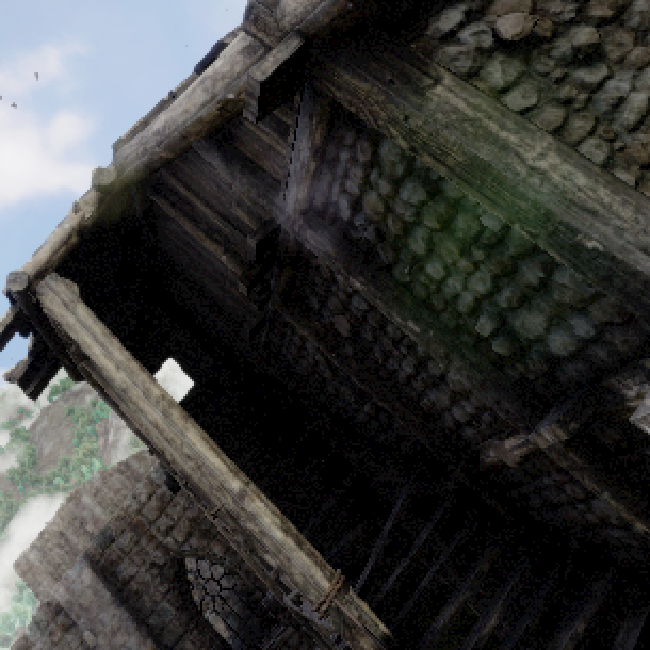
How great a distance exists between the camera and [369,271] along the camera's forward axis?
6480 millimetres

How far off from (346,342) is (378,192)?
3319 millimetres

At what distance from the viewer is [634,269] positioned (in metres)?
4.04

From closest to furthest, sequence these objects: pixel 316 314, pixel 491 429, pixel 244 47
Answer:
pixel 244 47, pixel 491 429, pixel 316 314

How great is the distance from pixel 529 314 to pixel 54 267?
20.6ft

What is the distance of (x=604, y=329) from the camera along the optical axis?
4.91 meters

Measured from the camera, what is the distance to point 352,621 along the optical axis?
309 inches

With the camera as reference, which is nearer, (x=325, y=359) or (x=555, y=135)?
(x=555, y=135)

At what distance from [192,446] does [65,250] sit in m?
3.17

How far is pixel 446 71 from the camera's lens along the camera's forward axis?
14.3 feet

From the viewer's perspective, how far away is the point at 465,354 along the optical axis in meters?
6.34

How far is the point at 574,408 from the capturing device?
530 centimetres

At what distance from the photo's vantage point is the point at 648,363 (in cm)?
474

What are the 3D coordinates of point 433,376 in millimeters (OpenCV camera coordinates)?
(1028, 433, 7427)

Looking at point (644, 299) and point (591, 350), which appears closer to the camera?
point (644, 299)

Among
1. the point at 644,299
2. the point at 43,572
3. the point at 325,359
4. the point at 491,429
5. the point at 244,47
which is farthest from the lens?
the point at 43,572

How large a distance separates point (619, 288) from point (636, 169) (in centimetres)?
76

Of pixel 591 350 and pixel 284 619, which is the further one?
pixel 284 619

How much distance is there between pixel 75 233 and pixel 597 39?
22.7 feet

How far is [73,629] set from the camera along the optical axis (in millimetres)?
19675

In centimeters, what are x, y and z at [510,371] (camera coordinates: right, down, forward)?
(146, 31, 616)

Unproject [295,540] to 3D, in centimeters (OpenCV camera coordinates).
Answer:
(-41, 227, 822)

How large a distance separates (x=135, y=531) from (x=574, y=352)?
16523 mm
